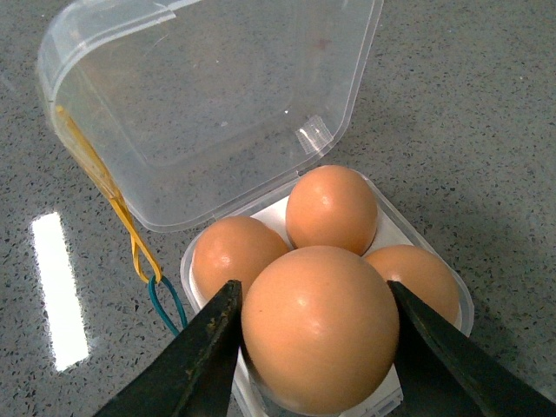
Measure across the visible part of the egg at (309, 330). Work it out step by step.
Physical span: about 3.7 cm
Edges: (243, 336), (397, 324)
Apparent span = sqrt((397 - 243)^2 + (336 - 324)^2) = 154 px
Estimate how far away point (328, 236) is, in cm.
14.3
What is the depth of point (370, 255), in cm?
13.4
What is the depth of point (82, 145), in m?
0.095
